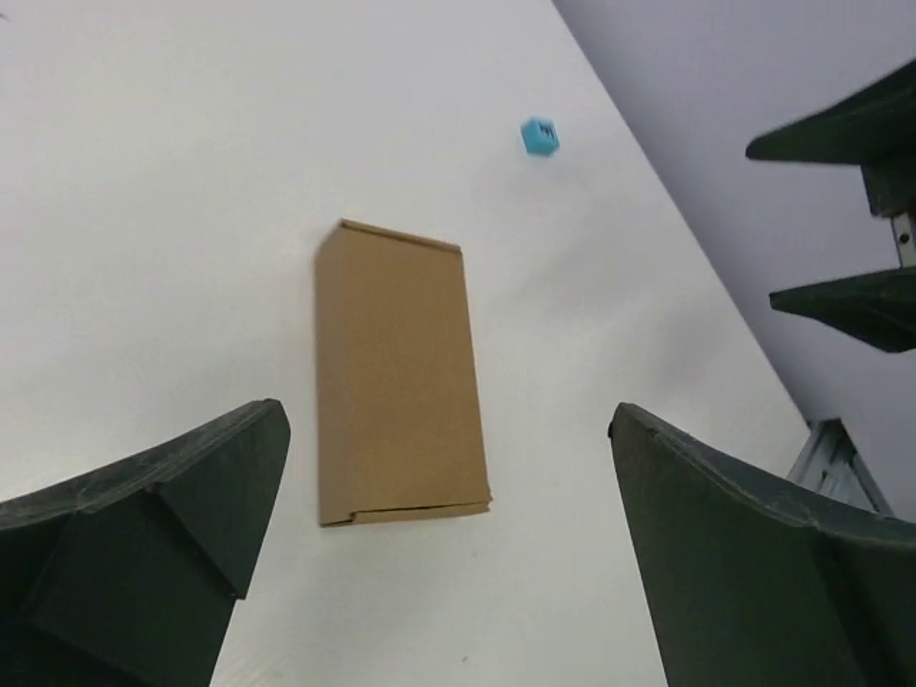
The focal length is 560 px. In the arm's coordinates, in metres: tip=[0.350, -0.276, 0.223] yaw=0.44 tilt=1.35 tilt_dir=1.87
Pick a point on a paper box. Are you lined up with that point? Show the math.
Paper box: at (398, 375)
Where the gripper would land if it went straight down: (254, 505)
Gap right in the image ≈ 0.060 m
Gap up in the image ≈ 0.075 m
Image right, in the arm's axes = (cos(yaw), sin(yaw)) = (cos(0.44), sin(0.44)) = (0.905, 0.426)
Image up, in the arm's axes = (-sin(yaw), cos(yaw)) = (-0.426, 0.905)
Move = gap right × image right + gap up × image up = 0.060 × (0.905, 0.426) + 0.075 × (-0.426, 0.905) = (0.022, 0.093) m
Target = tip + move = (0.350, -0.276) + (0.022, 0.093) = (0.372, -0.183) m
Length of the move = √(0.022² + 0.093²) = 0.096 m
Lined up (within 0.02 m)? 0.096 ≥ 0.02, so no
